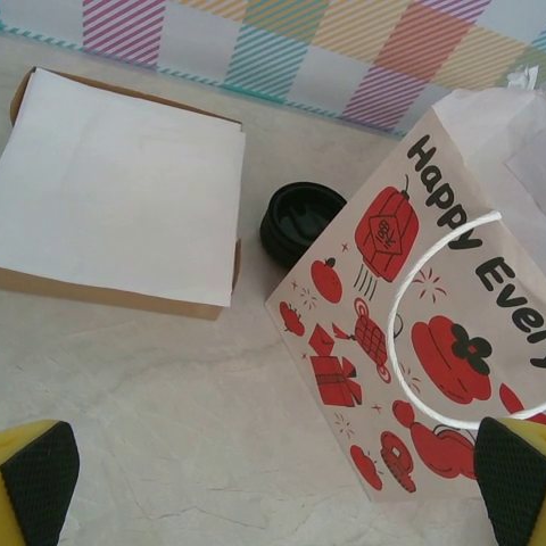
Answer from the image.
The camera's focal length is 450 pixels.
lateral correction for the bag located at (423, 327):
Right
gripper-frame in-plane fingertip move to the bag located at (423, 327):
9.1cm right, 7.5cm down
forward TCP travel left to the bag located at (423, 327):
16.1cm
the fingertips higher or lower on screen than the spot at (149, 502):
Higher
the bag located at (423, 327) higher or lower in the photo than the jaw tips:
Higher
